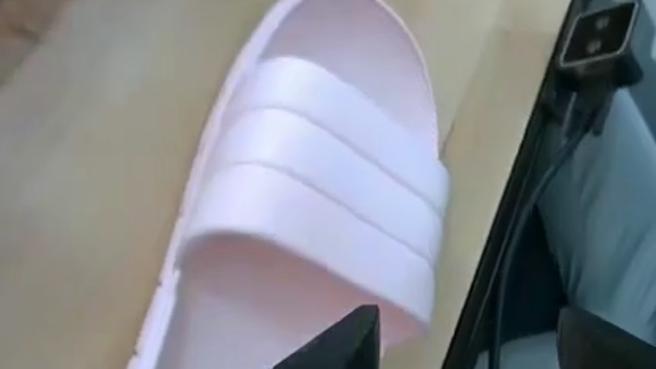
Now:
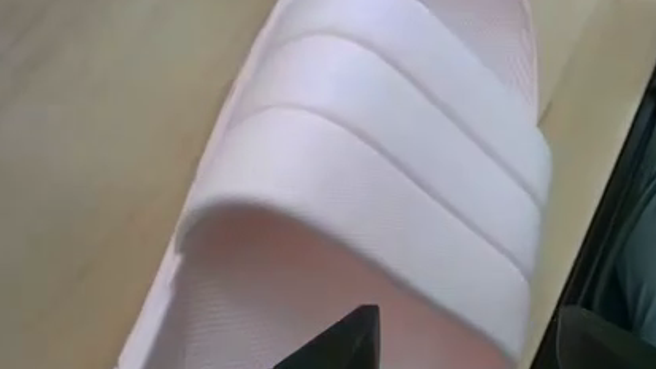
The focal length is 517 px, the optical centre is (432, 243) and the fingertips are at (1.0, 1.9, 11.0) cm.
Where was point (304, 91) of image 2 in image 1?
[259, 152]
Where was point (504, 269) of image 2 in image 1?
[417, 264]
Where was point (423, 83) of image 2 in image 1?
[344, 137]
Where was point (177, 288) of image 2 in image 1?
[178, 295]
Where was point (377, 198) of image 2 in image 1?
[321, 223]
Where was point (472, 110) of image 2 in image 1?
[382, 148]
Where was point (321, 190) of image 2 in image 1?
[282, 221]
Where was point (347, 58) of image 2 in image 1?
[286, 124]
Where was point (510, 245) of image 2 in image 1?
[421, 247]
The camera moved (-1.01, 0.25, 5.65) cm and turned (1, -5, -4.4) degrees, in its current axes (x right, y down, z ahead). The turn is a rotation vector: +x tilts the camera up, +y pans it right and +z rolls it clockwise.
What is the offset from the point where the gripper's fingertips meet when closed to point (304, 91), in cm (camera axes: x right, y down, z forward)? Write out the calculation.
Match in image 1: (259, 152)
Lens distortion: small
With the camera's turn undone = (259, 152) rotated by (-1, 5, 4.4) degrees = (315, 152)
Disparity in y = 152 - 91 = 61 px
Pixels from centre = 152 - 243 = -91 px
Depth = (focal length × move down - pixels from centre × move ahead) / disparity = (517 × 0.25 - (-91) × 5.65) / 61 = (129.25 - (-514.15)) / 61 = 643.4 / 61 = 10.5 cm
Right of the camera = (x - centre x) × depth / focal length = (304 - 432) × 10.5 / 517 = -2.6 cm
Down from the camera = (y - centre y) × depth / focal length = (91 - 243) × 10.5 / 517 = -3.1 cm
Offset = (right, down, depth) - fingertips = (-2.6, -3.1, 10.5) - (1.0, 1.9, 11.0) = (-3.6, -5.0, -0.5) cm
Between the fingers? no
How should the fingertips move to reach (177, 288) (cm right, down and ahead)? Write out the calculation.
Match in image 1: (178, 295)
Lens distortion: small
With the camera's turn undone = (178, 295) rotated by (-1, 5, 4.4) degrees = (228, 285)
Disparity in x = 228 - 177 = 51 px
Pixels from centre = 228 - 432 = -204 px
Depth = (focal length × move right - pixels from centre × move ahead) / disparity = (517 × (-1.01) - (-204) × 5.65) / 51 = (-522.17 - (-1152.6)) / 51 = 630.43 / 51 = 12.4 cm
Right of the camera = (x - centre x) × depth / focal length = (177 - 432) × 12.4 / 517 = -6.1 cm
Down from the camera = (y - centre y) × depth / focal length = (288 - 243) × 12.4 / 517 = 1.1 cm
Offset = (right, down, depth) - fingertips = (-6.1, 1.1, 12.4) - (1.0, 1.9, 11.0) = (-7.1, -0.8, 1.4) cm
Between the fingers? no
